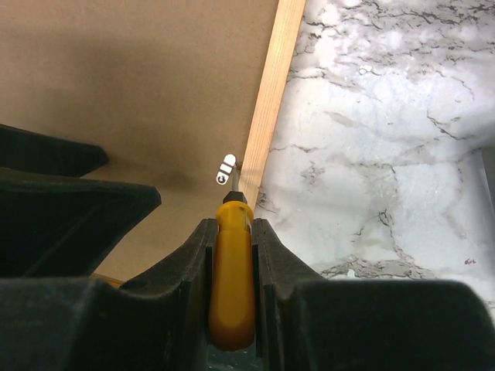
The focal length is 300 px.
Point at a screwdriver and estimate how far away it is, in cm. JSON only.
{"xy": [230, 317], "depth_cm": 9.4}
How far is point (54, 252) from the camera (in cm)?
13.2
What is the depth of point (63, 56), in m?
0.20
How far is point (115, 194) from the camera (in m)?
0.15
